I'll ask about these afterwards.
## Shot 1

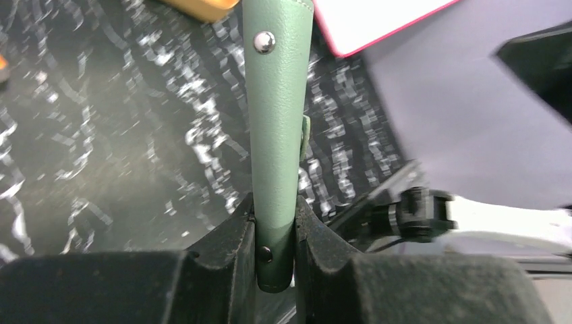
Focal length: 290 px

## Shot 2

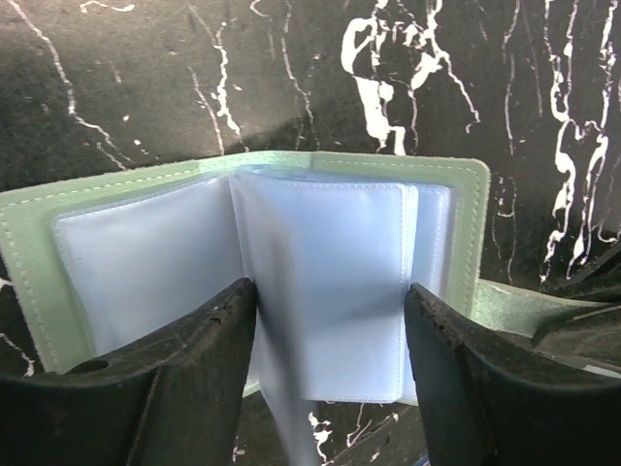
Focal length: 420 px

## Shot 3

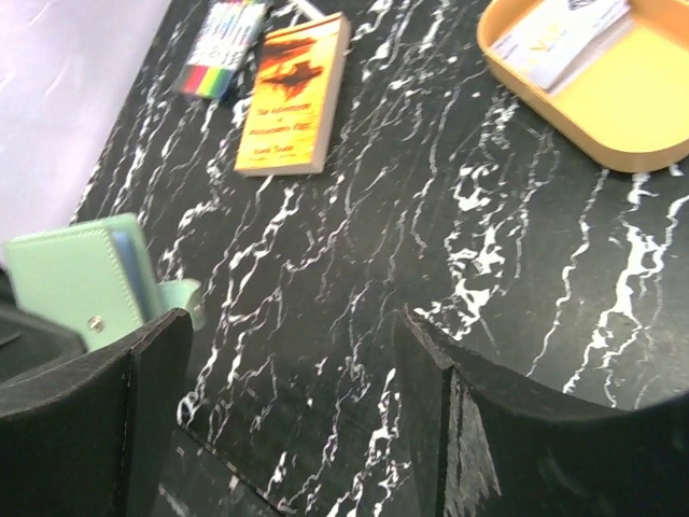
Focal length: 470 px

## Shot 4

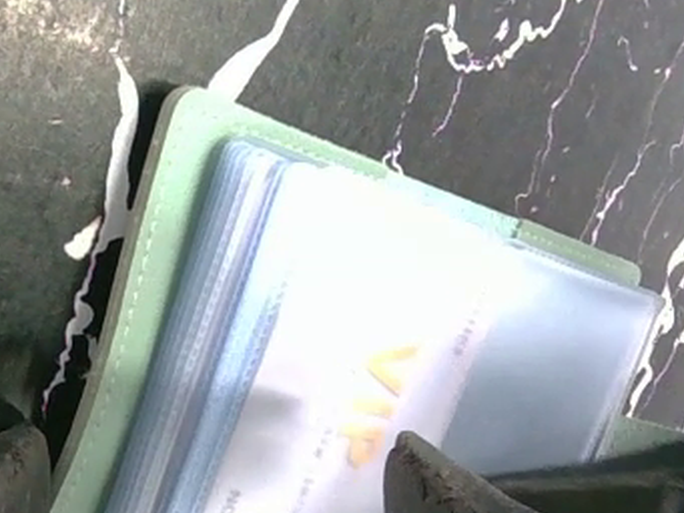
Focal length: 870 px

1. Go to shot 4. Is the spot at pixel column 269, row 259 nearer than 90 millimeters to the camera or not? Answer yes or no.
no
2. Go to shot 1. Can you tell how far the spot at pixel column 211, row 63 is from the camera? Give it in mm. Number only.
423
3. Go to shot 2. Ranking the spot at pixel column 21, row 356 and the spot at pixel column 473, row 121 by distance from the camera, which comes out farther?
spot at pixel column 473, row 121
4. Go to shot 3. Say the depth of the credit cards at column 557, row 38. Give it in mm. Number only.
384
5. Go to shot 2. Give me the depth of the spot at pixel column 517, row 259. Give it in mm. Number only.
271
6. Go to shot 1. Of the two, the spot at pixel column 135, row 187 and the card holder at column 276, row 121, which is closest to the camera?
card holder at column 276, row 121
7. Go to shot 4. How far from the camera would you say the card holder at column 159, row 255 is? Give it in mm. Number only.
143
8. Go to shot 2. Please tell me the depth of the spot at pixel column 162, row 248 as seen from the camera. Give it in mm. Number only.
142
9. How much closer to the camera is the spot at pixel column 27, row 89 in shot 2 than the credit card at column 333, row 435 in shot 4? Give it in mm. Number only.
52
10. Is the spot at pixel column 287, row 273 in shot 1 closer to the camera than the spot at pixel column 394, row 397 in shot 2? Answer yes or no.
yes
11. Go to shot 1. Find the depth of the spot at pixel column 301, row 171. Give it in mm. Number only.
489
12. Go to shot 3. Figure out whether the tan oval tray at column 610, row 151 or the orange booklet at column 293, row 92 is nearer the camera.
tan oval tray
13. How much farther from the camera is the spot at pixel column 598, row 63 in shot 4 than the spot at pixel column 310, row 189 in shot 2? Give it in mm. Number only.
98
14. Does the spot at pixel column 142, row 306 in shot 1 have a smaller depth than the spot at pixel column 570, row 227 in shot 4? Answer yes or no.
yes
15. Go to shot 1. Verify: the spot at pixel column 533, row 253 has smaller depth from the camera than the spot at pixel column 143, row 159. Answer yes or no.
no
